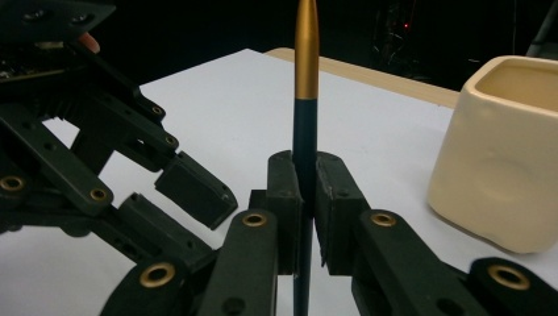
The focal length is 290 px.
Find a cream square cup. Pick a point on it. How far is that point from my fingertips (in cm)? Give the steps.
Where the fingertips would meet: at (301, 174), depth ≈ 11.2 cm
Cream square cup: at (492, 187), depth ≈ 18.5 cm
Ahead = object depth - fingertip depth = 18.5 - 11.2 = 7.3 cm
Right of the fingertips ≈ 13.1 cm
Down from the fingertips ≈ 1.3 cm
Straight-line distance = √(ahead² + right² + down²) = √(7.3² + 13.1² + 1.3²) = 15.1 cm
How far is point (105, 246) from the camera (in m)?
0.232
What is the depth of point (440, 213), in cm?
22.8
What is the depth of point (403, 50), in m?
1.771
